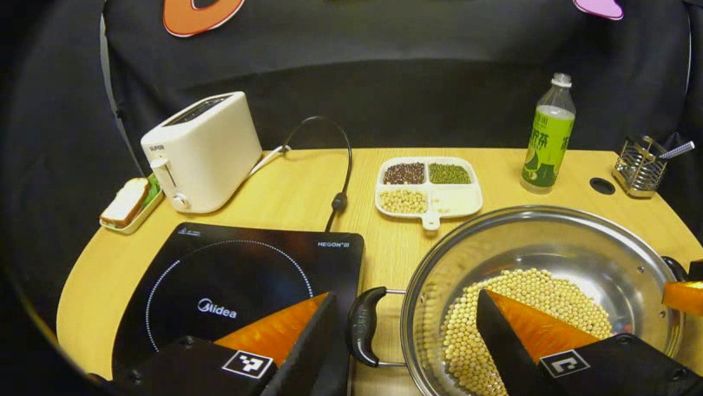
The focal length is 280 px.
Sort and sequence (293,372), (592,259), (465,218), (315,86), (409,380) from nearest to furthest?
(293,372) < (409,380) < (592,259) < (465,218) < (315,86)

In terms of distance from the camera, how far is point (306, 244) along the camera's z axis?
0.283m

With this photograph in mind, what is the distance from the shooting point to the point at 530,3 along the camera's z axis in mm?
342

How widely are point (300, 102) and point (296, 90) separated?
0.030 meters

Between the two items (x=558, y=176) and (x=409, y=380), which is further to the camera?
(x=558, y=176)

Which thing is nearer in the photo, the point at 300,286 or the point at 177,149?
the point at 300,286

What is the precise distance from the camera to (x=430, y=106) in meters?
0.538

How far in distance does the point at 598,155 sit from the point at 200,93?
92.4 centimetres

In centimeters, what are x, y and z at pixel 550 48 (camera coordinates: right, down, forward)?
(40.5, -36.6, 39.3)

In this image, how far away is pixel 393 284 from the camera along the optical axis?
28.2cm

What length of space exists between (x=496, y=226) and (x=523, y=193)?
16.9cm

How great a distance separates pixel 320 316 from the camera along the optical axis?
0.129m

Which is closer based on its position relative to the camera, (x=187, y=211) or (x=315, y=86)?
(x=187, y=211)

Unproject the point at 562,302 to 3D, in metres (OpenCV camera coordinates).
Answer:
(0.196, 0.123, 0.194)

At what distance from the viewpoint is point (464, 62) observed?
0.466 metres

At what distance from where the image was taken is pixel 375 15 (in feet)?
1.421

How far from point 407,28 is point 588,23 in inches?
16.69

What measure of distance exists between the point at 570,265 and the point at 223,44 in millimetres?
763

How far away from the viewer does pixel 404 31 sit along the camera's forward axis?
44.7 cm

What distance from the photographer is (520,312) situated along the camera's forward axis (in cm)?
10.8

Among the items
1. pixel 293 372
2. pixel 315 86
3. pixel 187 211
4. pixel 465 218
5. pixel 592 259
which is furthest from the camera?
pixel 315 86

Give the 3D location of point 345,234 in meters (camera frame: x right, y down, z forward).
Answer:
(-0.007, 0.044, 0.288)

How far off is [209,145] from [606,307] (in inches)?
22.20
